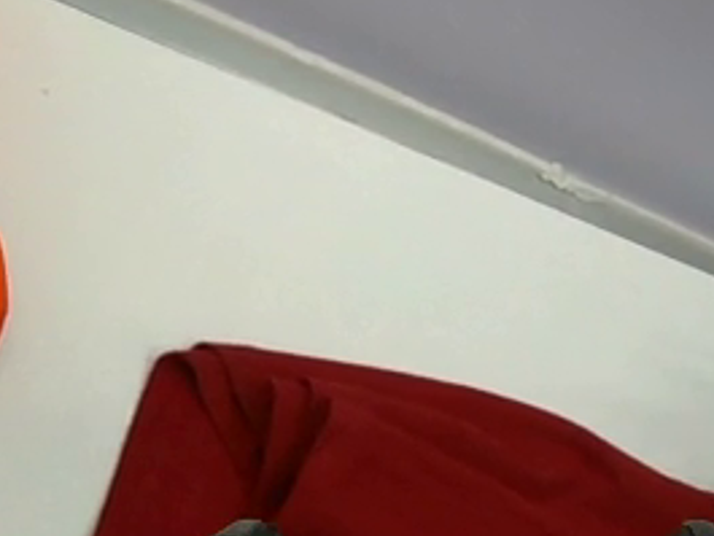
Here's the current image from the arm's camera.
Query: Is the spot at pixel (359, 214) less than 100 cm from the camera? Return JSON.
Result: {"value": true}
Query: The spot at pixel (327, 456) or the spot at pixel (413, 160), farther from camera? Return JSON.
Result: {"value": "spot at pixel (413, 160)"}
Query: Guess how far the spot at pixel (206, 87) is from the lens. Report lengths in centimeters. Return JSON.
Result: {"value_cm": 51.8}
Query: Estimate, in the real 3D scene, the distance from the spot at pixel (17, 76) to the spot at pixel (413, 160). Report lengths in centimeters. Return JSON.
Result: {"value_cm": 20.0}
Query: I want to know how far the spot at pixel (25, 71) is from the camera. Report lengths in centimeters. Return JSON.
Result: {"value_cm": 46.8}
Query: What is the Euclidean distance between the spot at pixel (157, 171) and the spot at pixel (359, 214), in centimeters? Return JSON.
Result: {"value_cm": 10.2}
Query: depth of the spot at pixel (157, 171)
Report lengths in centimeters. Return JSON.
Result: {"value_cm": 47.9}
